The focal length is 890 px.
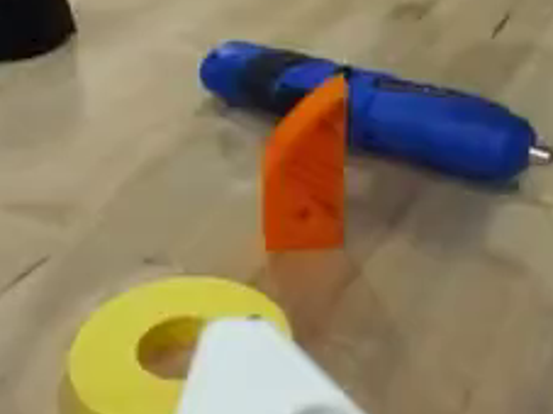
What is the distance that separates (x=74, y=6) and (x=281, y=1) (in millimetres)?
149

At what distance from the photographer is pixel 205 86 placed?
55.6cm

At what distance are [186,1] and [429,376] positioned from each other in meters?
0.411

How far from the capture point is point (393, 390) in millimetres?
370

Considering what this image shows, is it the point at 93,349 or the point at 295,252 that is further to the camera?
the point at 295,252

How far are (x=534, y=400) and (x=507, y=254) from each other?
0.099 metres

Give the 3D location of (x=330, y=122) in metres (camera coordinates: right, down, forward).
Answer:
(0.025, -0.039, 0.409)

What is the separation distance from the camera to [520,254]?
0.443 m

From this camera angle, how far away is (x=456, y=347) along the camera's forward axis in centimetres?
39.1

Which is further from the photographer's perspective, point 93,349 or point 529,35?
point 529,35

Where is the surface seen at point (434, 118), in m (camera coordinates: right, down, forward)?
(0.087, -0.049, 0.480)

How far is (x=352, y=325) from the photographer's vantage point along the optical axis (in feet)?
1.326

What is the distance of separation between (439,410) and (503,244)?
120 millimetres

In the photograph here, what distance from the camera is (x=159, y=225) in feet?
1.528

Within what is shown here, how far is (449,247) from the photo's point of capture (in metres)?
0.448

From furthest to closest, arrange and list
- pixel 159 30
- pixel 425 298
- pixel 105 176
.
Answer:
pixel 159 30, pixel 105 176, pixel 425 298

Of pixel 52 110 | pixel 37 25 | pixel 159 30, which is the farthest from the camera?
pixel 159 30

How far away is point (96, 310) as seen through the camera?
0.416 meters

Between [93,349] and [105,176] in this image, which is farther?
[105,176]

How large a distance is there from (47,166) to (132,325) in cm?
15.7

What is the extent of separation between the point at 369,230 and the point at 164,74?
0.205 meters

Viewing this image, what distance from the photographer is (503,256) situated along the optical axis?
17.37 inches

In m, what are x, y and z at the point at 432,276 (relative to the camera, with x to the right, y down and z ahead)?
(0.077, 0.034, 0.430)
